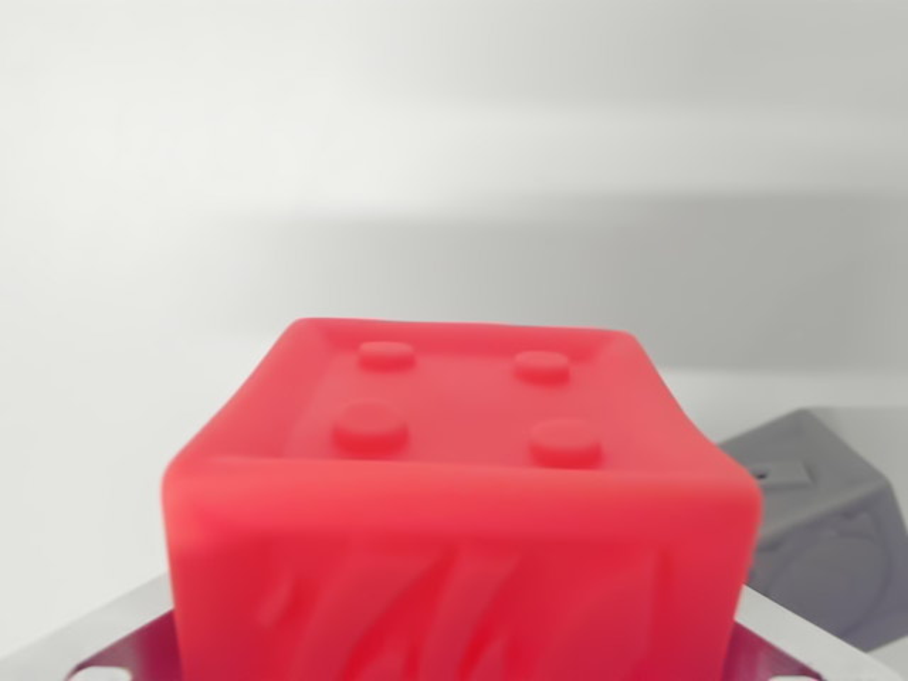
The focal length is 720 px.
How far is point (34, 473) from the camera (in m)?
0.258
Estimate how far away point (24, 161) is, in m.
0.228
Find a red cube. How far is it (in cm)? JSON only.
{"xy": [427, 502], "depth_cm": 6.7}
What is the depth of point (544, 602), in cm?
7.1
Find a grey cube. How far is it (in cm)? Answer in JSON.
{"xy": [830, 561], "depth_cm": 21.0}
